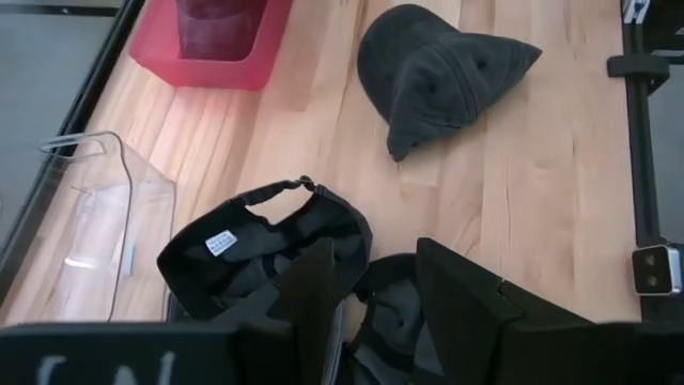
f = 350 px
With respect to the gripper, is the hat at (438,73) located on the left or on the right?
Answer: Right
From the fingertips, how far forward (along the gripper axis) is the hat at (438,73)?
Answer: 29.3 cm
